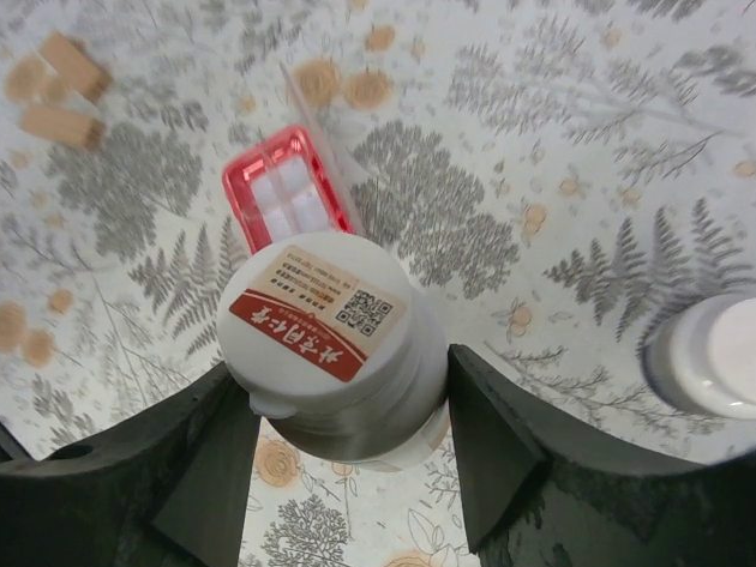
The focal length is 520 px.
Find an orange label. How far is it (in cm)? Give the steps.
Pixel: (318, 311)
Edges: (291, 350), (341, 269)
Span in the image = √((341 - 291)² + (350 - 269)²) = 95 px
Real span ≈ 1.9 cm
Distance from the camera = focal length · real span / span in the image = 520 · 1.9 / 95 = 10.4 cm
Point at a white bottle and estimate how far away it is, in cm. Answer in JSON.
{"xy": [331, 341], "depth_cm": 9.9}
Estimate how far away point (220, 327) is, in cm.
10.4
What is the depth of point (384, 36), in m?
0.353
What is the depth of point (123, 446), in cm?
7.7
